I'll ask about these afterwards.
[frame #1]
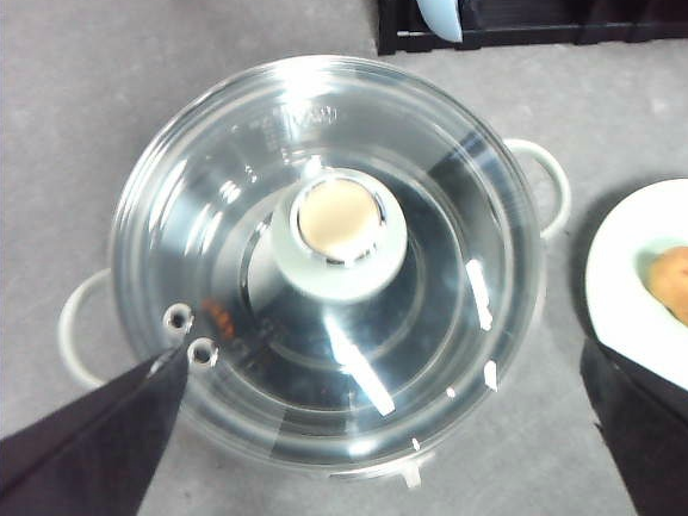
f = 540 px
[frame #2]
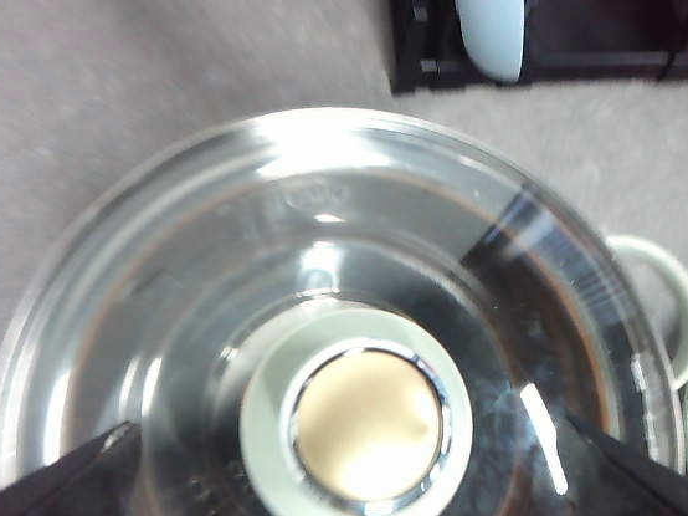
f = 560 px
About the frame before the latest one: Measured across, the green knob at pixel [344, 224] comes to 71 mm.
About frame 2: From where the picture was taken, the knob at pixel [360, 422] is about 148 mm away.
